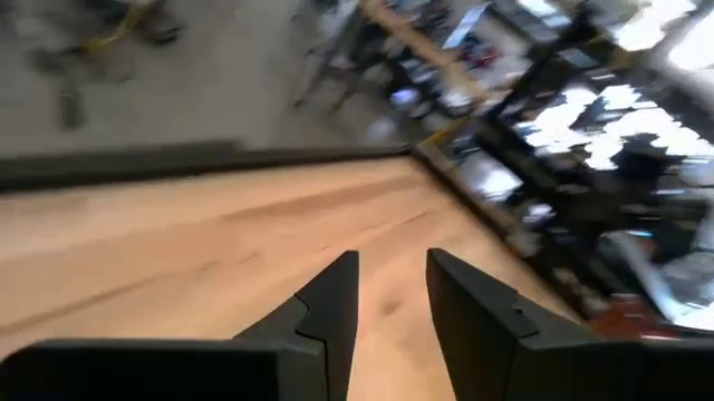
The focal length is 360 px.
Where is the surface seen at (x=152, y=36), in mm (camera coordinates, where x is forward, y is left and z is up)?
(2479, 1440, 1167)

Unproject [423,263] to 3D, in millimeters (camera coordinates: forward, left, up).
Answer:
(499, -88, -82)

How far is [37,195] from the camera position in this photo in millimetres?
253

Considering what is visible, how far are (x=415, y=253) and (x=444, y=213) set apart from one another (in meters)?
0.21

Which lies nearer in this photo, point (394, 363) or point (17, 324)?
point (17, 324)

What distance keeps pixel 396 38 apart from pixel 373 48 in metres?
0.24

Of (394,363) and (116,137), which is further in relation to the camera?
(116,137)

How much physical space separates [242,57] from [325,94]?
87.4 cm

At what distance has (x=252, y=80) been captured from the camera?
2909 mm

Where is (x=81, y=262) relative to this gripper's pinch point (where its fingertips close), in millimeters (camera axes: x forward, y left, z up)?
(128, 195, -20)

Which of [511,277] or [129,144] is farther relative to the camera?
[129,144]

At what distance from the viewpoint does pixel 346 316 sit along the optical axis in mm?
73

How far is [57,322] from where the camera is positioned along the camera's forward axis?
0.21m

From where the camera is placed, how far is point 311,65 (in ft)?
13.48

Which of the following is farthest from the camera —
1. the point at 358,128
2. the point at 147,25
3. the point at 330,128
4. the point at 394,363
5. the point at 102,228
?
the point at 358,128

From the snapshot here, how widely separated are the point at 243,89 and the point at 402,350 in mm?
2724

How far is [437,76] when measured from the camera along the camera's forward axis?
10.976 feet

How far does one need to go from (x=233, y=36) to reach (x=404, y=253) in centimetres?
351.9

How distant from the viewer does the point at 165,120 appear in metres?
1.89

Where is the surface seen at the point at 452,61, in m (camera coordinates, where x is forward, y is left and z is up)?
(2.595, -0.666, 1.028)

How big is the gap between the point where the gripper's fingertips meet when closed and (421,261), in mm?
402

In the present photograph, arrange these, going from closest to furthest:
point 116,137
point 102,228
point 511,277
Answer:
point 102,228 → point 511,277 → point 116,137

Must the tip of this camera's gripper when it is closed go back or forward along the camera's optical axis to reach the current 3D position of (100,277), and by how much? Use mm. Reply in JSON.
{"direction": "forward", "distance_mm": 128}

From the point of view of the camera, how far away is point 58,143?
1.39 metres

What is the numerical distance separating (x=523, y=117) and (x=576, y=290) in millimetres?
603

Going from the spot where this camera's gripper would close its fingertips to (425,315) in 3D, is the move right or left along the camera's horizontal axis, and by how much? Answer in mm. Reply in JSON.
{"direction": "right", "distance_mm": 65}

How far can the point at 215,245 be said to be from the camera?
31.2 centimetres
